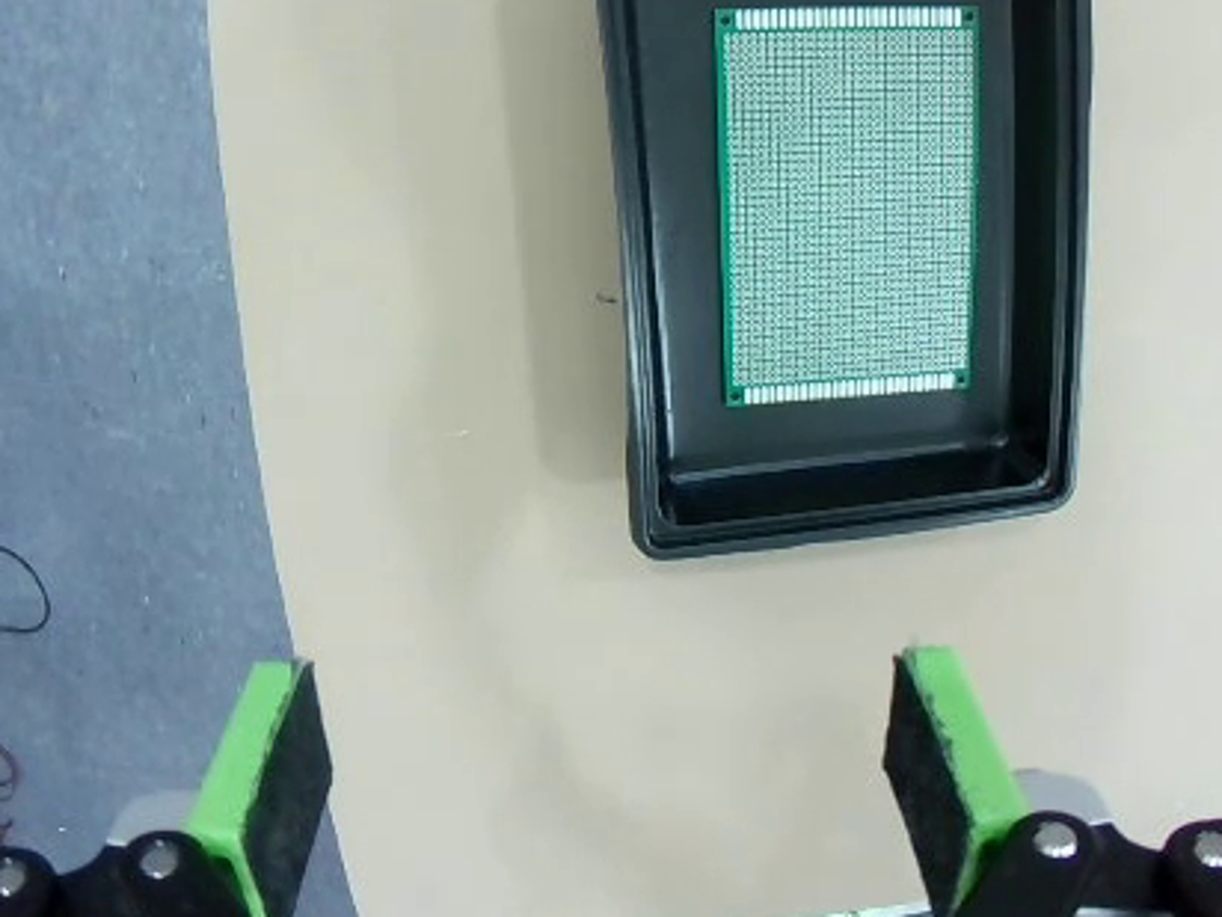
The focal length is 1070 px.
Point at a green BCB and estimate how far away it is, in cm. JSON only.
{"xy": [849, 206], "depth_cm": 31.2}
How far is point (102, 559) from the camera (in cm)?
132.2
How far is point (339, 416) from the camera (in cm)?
32.8
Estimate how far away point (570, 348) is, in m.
0.324
